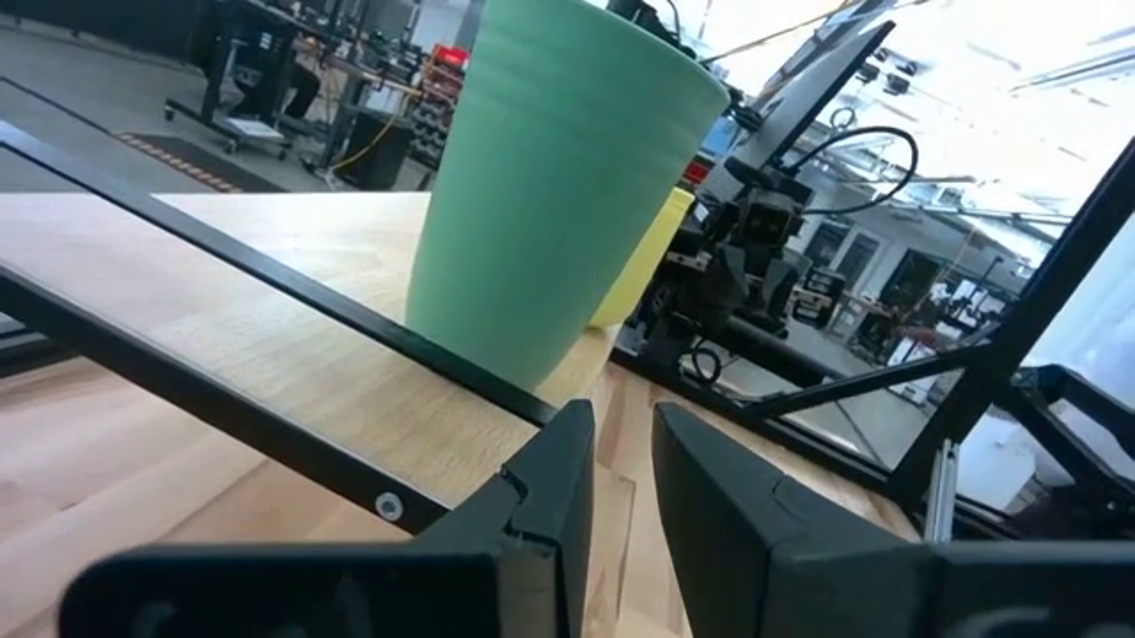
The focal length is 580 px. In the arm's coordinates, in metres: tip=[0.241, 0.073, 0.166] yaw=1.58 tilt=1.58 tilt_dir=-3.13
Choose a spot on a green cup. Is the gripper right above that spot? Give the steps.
Green cup: at (589, 108)
Going straight down, the gripper lands at: (524, 605)
Gap right in the picture ≈ -0.029 m, ignoring height (the point only appears right of the landing spot because of the viewpoint)
Gap up in the picture ≈ 0.079 m
Picture right, in the arm's axes = (cos(yaw), sin(yaw)) = (cos(1.58), sin(1.58)) = (-0.009, 1.000)
Picture up, in the arm's axes = (-sin(yaw), cos(yaw)) = (-1.000, -0.009)
Move = gap right × picture right + gap up × picture up = -0.029 × (-0.009, 1.000) + 0.079 × (-1.000, -0.009) = (-0.079, -0.030) m
New position = tip + move = (0.241, 0.073) + (-0.079, -0.030) = (0.162, 0.043) m
Length of the move = √((-0.079)² + (-0.030)²) = 0.085 m
Lined up (within 0.02 m)? 0.085 ≥ 0.02, so no
